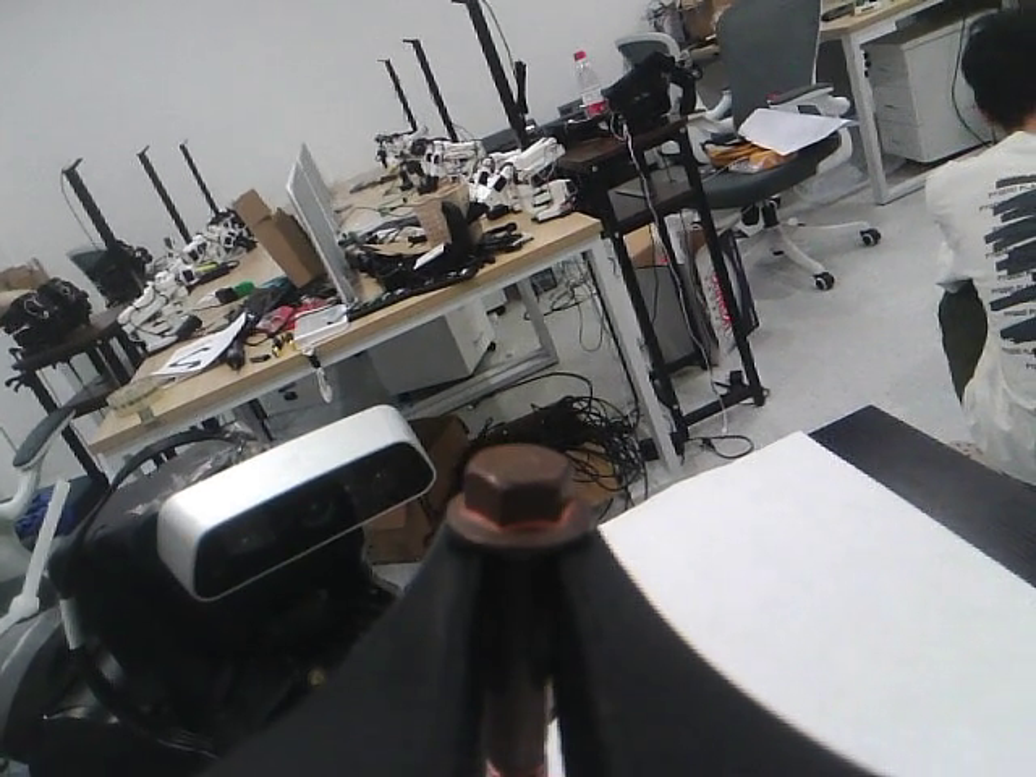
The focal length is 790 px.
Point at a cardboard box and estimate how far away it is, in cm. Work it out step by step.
Location: (279, 233)
Opposite edges: (248, 193), (313, 279)
Size in the image = √((313 - 248)² + (279 - 193)²) = 108 px
True size ≈ 27.5 cm
Distance = focal length × true size / size in the image = 790 × 27.5 / 108 = 201.2 cm
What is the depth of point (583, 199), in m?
1.993
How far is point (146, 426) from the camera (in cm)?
168.3
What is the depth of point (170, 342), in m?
2.235
